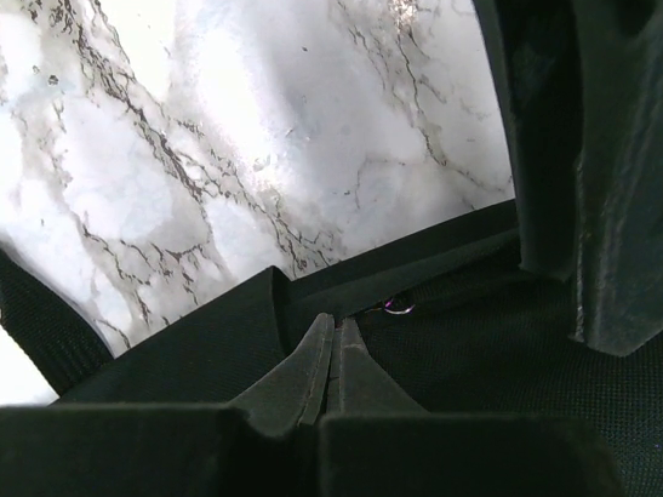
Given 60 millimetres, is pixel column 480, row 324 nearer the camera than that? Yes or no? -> no
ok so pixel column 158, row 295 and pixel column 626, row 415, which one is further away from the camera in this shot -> pixel column 158, row 295
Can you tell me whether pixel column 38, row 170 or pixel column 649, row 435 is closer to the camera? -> pixel column 649, row 435
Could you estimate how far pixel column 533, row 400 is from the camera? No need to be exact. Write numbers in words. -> one hundred thirty-two millimetres
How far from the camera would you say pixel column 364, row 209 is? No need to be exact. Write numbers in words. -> two hundred fourteen millimetres
